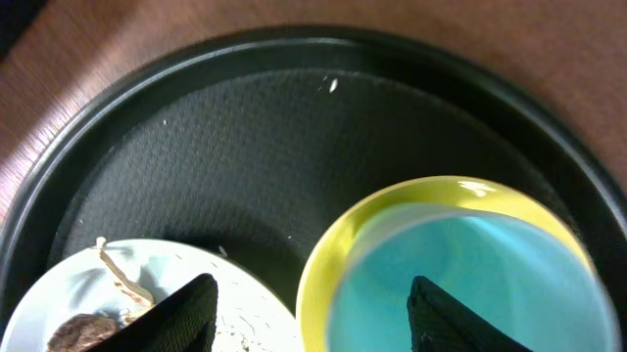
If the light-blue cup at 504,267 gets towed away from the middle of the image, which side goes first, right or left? Right.
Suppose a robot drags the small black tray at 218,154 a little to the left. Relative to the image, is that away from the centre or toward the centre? Away from the centre.
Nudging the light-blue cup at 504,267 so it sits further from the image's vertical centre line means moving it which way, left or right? Right.
